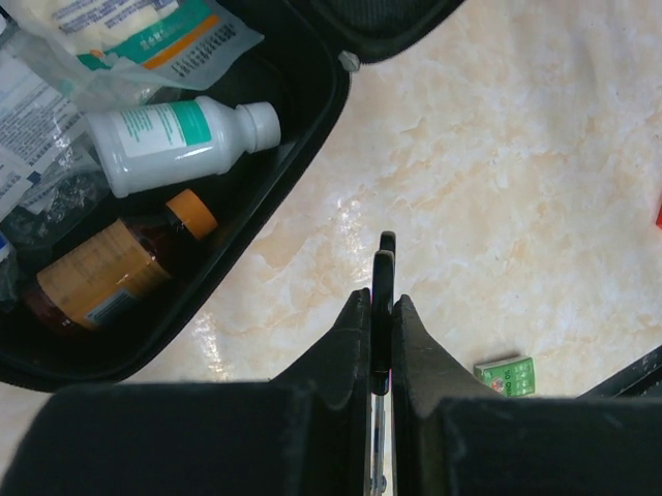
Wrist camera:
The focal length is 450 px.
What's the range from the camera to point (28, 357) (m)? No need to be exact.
0.22 metres
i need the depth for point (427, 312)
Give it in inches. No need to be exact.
15 inches
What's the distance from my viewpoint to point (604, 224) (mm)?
451 millimetres
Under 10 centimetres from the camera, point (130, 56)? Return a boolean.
false
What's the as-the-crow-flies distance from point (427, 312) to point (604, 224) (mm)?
239 millimetres
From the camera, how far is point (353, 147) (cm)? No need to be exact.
34 centimetres
